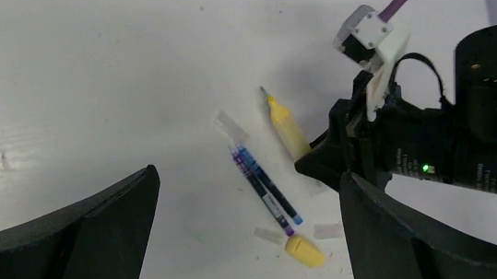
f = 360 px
the dark blue pen at pixel (249, 160) forward offset from the jaw tips along the tool axis: 14.3 cm
